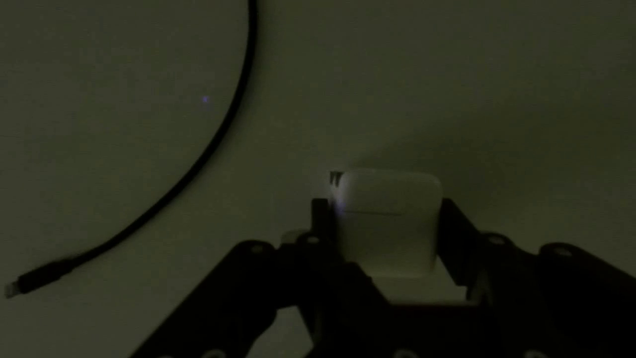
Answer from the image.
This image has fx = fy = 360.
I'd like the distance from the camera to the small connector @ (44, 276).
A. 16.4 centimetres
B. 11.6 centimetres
A. 16.4 centimetres
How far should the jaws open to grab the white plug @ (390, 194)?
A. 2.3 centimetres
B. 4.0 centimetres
B. 4.0 centimetres
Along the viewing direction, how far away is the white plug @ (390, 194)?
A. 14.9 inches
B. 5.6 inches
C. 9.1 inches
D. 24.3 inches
B. 5.6 inches
